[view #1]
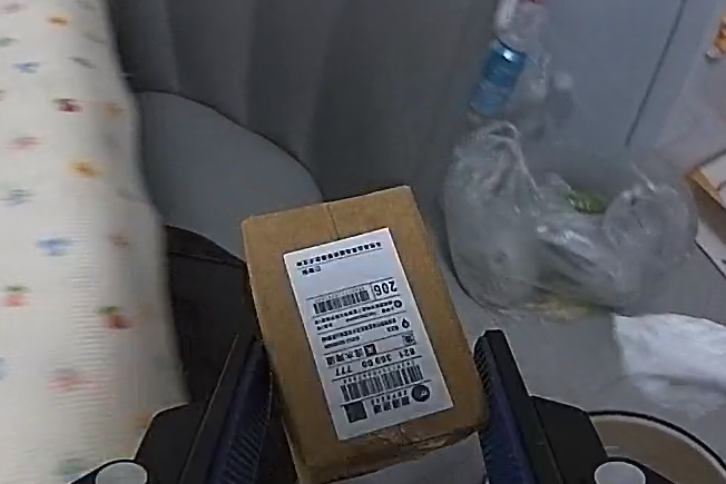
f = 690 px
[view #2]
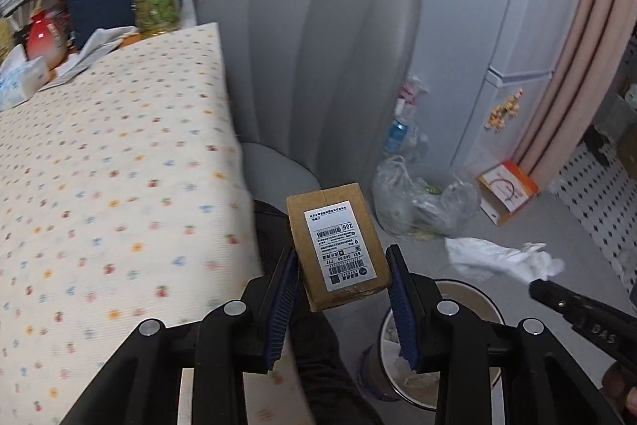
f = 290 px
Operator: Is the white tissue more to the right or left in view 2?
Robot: right
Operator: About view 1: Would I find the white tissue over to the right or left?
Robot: right
